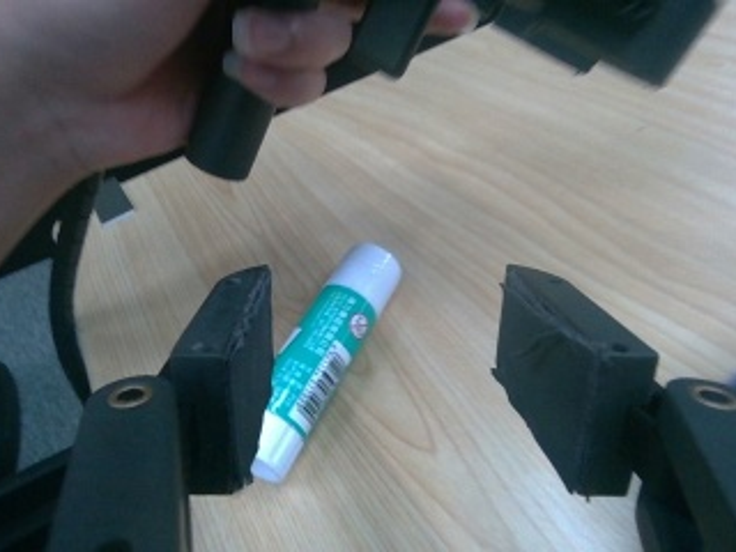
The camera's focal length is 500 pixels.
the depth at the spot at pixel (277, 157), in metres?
about 0.314 m
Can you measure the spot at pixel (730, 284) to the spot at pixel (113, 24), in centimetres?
about 23.1 cm
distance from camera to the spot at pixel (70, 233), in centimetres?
about 20.5 cm
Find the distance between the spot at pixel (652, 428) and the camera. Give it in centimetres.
about 6.9 cm
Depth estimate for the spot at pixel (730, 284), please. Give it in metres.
about 0.201 m
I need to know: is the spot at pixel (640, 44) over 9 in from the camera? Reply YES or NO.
NO
